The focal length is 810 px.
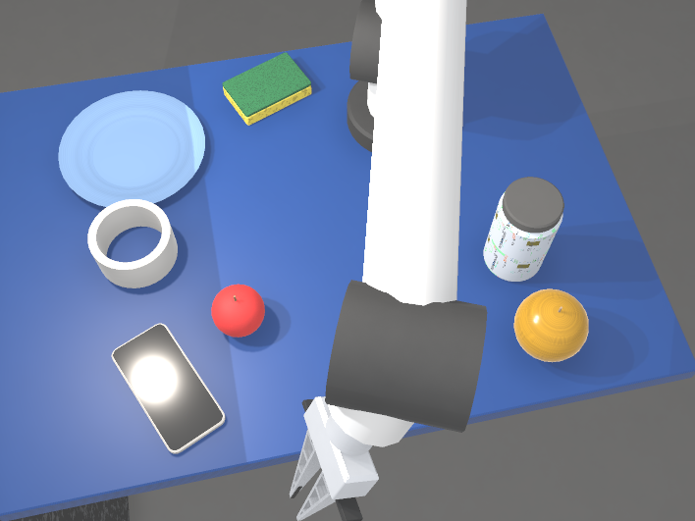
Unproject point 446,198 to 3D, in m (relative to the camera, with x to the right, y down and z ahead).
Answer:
(0.078, -0.049, 0.634)

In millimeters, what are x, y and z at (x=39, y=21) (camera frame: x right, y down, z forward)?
(-830, -646, 2180)

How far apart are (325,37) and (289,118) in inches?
45.26

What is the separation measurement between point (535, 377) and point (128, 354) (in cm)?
46.4

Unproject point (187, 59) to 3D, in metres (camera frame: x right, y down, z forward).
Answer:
(-0.422, -0.530, 2.122)

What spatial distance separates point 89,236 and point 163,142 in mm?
183

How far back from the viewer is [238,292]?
90.4 centimetres

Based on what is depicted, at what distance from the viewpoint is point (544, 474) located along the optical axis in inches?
63.77

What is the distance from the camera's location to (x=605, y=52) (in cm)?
214.7

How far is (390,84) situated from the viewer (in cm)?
67.2

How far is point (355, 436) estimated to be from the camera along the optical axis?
636mm

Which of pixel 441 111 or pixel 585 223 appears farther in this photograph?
pixel 585 223

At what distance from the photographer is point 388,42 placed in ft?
2.268

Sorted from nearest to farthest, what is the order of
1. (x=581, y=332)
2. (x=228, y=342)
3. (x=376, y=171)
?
(x=376, y=171)
(x=581, y=332)
(x=228, y=342)

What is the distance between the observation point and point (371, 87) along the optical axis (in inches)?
39.52

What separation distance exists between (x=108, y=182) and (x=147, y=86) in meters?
0.164

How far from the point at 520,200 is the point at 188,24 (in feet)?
5.104

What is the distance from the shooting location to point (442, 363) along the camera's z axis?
1.883 feet

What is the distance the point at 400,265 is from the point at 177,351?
1.314 ft

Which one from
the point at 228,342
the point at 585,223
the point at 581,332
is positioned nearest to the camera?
the point at 581,332

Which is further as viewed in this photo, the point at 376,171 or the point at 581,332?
the point at 581,332

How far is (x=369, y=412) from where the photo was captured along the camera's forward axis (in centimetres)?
61.7
